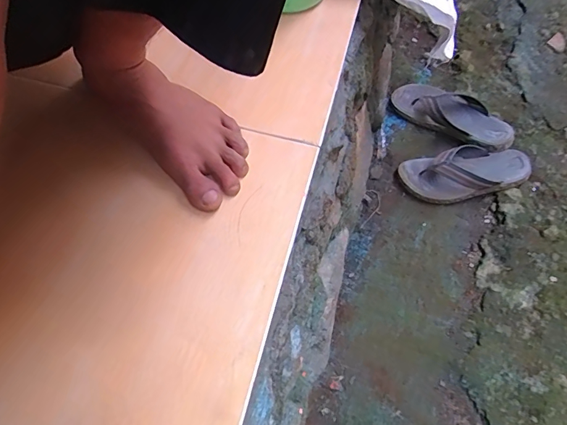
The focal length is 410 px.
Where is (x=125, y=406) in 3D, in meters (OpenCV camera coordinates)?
(-0.134, 0.165, 0.349)

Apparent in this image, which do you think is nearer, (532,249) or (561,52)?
(532,249)

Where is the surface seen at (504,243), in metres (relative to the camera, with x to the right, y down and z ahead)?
(0.467, 0.066, 0.870)

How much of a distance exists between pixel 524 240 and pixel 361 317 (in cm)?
38.7

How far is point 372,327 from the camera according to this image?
798 mm

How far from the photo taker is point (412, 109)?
1.012m

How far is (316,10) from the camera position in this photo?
0.582 metres

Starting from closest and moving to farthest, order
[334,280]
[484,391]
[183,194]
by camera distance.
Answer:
[183,194] → [334,280] → [484,391]

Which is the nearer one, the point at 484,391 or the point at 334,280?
the point at 334,280

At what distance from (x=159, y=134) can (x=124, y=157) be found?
62 mm

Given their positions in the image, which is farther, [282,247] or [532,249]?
[532,249]

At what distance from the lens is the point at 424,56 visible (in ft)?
3.624

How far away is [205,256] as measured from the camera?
15.98 inches

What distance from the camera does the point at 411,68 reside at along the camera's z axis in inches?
43.16

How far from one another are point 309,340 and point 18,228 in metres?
0.414

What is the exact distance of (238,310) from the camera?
1.255ft

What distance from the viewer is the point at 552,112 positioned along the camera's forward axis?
3.326ft

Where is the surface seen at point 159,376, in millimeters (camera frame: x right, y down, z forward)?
(-109, 144, 362)

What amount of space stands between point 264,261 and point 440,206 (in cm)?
63.0

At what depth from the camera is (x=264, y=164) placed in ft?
1.488

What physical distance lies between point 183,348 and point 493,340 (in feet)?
2.135

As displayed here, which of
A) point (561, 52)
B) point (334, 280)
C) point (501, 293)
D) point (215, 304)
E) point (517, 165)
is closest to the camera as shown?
point (215, 304)

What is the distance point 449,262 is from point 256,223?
0.587 meters
